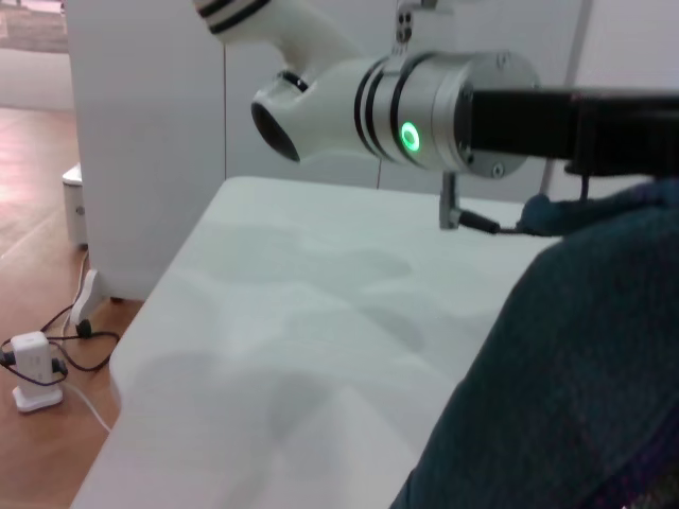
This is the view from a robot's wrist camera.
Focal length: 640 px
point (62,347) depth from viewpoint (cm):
144.9
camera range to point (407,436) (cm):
36.9
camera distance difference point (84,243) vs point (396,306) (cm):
134.2
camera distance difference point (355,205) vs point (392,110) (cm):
37.9
